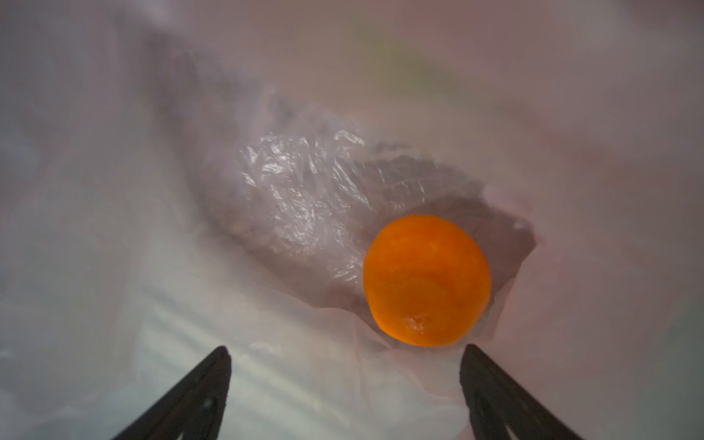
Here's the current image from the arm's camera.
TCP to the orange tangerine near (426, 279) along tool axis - 3.3 cm
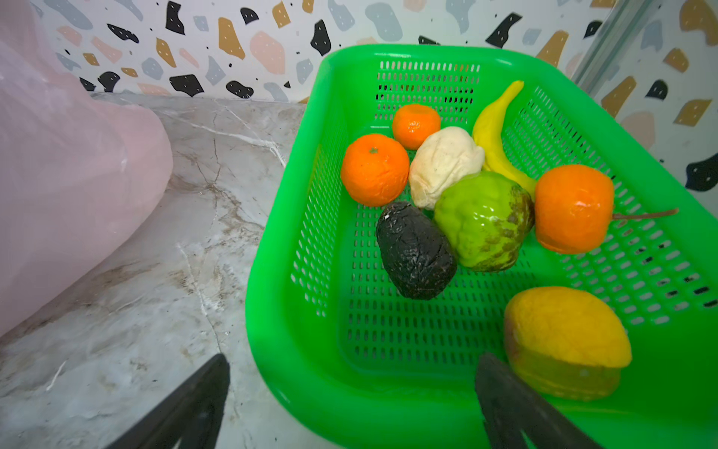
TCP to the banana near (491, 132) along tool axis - 26.3 cm
